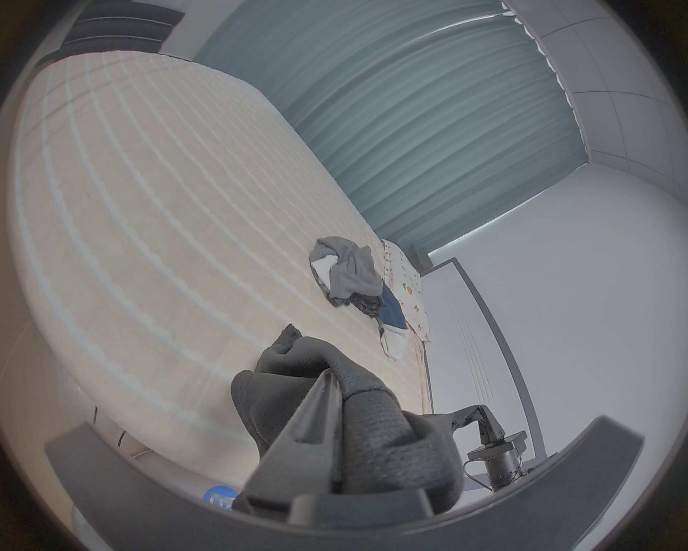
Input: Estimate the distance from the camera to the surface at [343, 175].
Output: 150.4 centimeters
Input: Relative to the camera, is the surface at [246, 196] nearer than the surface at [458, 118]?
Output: yes
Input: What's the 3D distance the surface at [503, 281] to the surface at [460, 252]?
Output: 55.1 centimeters
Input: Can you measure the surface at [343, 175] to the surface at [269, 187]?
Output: 115.7 centimeters
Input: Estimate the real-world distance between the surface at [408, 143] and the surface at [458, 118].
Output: 48.4 centimeters
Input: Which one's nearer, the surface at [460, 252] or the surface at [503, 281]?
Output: the surface at [503, 281]
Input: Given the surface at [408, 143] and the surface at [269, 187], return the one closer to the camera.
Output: the surface at [269, 187]
